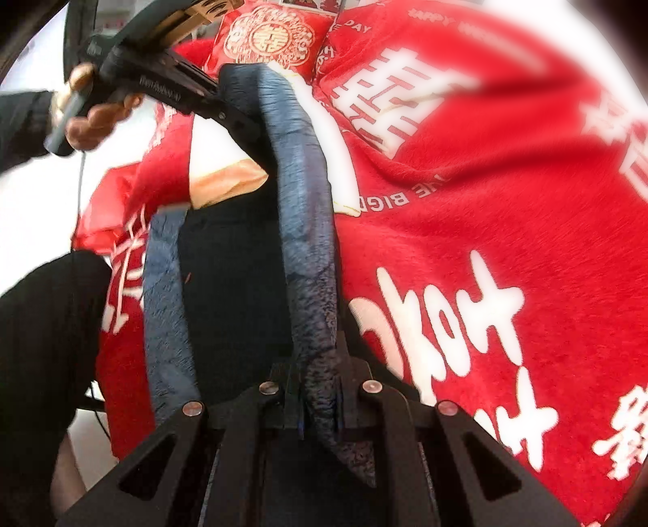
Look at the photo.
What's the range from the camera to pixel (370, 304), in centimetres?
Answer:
27.5
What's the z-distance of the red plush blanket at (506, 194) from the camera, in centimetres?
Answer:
28.4
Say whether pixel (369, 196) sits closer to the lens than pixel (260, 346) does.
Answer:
no
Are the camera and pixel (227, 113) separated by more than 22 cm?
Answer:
no
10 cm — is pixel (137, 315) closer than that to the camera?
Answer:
no
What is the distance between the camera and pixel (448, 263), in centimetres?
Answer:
35.8
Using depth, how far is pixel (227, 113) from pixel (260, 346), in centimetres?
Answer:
17.0
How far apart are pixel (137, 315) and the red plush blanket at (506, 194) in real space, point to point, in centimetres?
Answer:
49.4
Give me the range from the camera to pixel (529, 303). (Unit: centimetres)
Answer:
24.8
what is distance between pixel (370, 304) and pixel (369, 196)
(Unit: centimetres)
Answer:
24.5
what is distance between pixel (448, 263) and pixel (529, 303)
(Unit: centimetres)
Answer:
14.8
